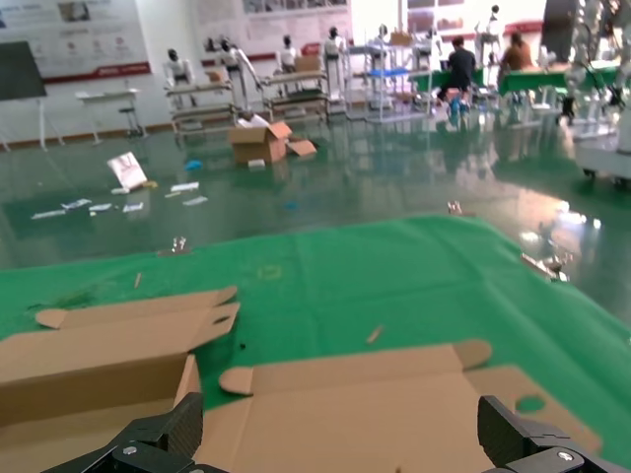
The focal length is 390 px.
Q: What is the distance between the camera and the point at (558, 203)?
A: around 304.0cm
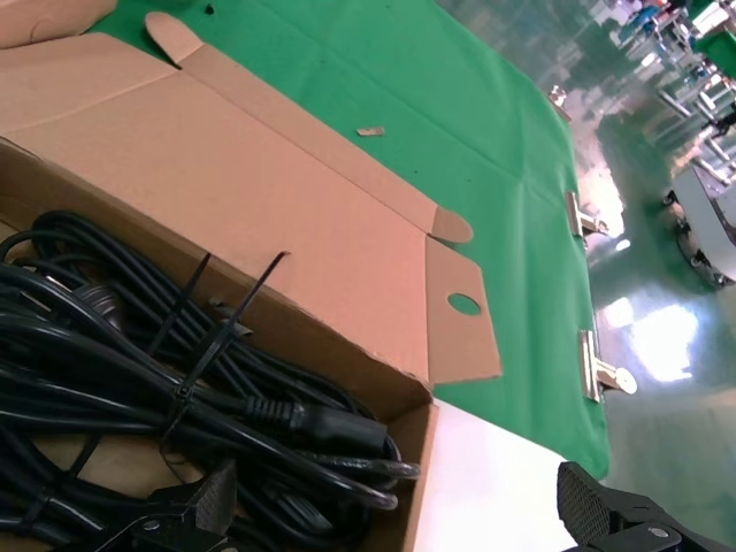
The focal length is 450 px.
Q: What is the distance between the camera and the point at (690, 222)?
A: around 309.2cm
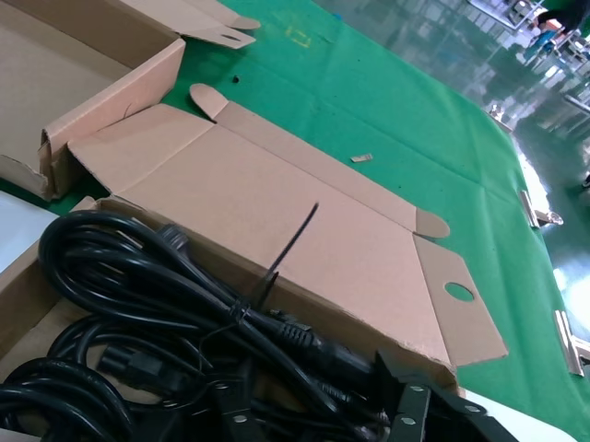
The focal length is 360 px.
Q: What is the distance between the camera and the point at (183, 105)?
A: around 35.1cm
